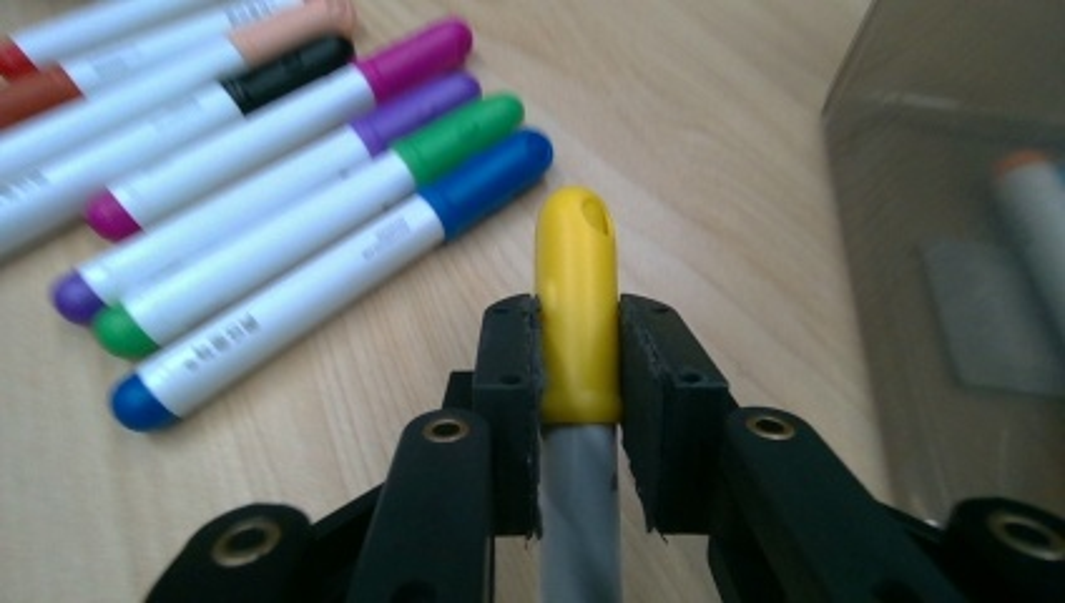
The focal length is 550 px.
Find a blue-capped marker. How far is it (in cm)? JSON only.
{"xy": [209, 358], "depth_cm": 12.9}
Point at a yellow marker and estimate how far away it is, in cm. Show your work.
Location: (573, 229)
Edge pixels: (541, 306), (616, 304)
Span in pixels = √((616 - 541)² + (306 - 304)²) = 75 px
Physical span ≈ 1.4 cm
Depth = focal length · physical span / span in pixels = 550 · 1.4 / 75 = 10.3 cm
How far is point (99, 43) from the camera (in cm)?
18.7
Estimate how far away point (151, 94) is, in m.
0.171
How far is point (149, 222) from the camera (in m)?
0.152
